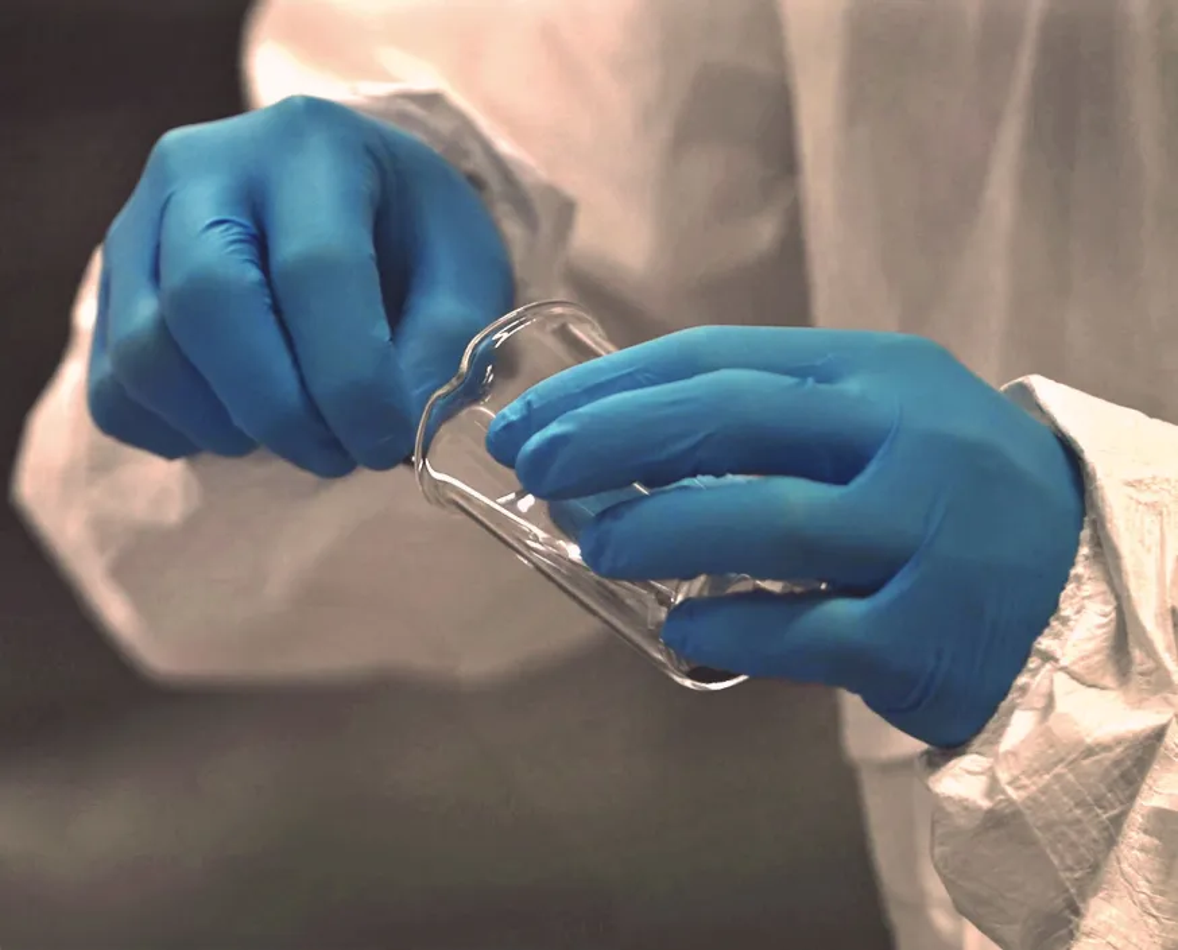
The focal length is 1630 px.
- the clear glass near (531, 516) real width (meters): 0.062
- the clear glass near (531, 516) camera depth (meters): 0.457
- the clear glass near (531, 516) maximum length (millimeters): 115
